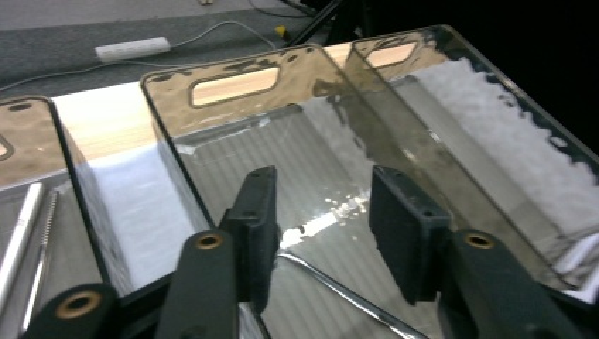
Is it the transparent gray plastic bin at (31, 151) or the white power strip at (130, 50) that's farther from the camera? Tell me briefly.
The white power strip is deeper.
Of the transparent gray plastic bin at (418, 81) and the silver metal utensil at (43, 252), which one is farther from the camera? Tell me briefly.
The transparent gray plastic bin is more distant.
